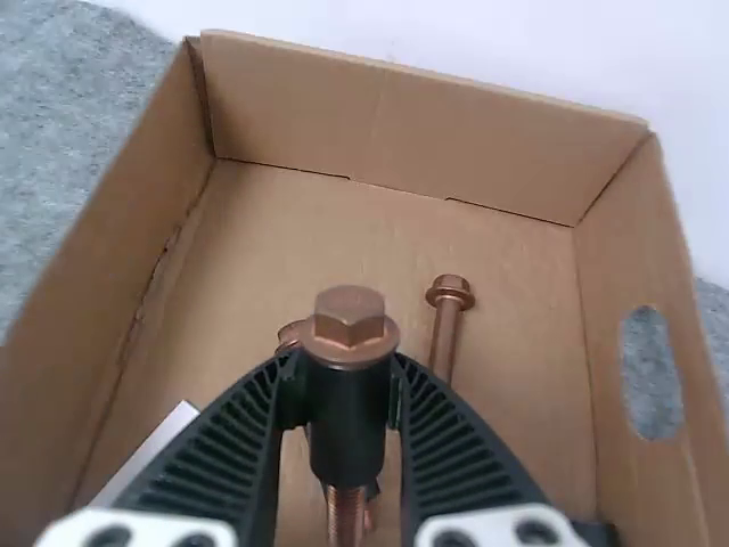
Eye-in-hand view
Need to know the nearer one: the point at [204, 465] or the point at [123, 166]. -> the point at [204, 465]
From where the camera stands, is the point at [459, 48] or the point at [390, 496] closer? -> the point at [390, 496]
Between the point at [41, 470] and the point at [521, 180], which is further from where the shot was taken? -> the point at [521, 180]
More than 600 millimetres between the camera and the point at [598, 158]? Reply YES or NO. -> NO
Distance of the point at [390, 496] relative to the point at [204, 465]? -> 114 millimetres
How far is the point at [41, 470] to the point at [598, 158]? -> 233 millimetres
